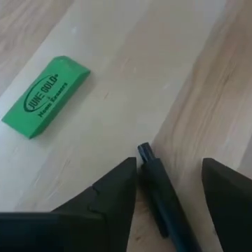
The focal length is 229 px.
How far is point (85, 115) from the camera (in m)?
0.094
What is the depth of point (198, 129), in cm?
9.0
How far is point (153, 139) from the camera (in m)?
0.089
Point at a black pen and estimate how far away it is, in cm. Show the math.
Location: (164, 196)
Endpoints: (149, 207), (176, 195)
Apparent size = sqrt((176 - 149)**2 + (207 - 195)**2) = 30 px
Physical size ~ 1.1 cm
Depth = focal length * physical size / apparent size = 229 * 1.1 / 30 = 8.4 cm
